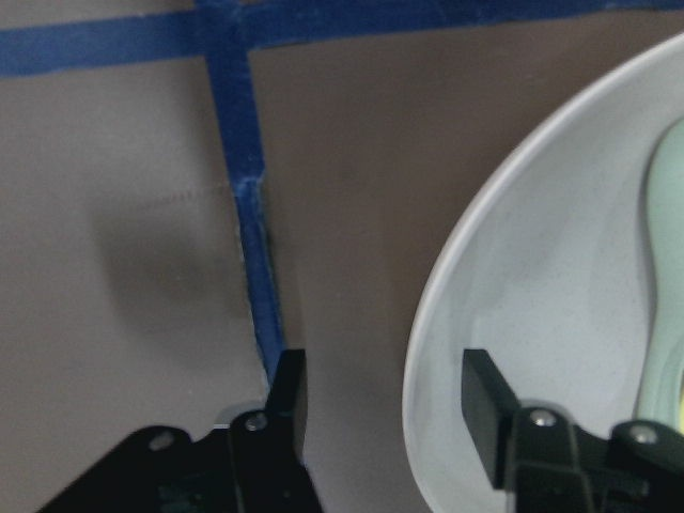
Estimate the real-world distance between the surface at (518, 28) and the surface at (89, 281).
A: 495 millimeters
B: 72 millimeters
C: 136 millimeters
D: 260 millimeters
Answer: C
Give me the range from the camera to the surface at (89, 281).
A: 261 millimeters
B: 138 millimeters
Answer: B
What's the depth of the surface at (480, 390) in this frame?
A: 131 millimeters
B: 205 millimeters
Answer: A
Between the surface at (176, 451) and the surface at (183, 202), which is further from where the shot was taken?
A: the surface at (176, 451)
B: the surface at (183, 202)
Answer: B
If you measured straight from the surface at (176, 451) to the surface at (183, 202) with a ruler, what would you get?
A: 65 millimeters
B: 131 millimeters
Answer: A
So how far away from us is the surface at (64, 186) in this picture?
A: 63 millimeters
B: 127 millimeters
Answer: B
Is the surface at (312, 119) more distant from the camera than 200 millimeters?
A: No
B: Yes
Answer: A
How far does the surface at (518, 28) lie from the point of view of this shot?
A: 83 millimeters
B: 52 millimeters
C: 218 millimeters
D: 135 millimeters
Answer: D
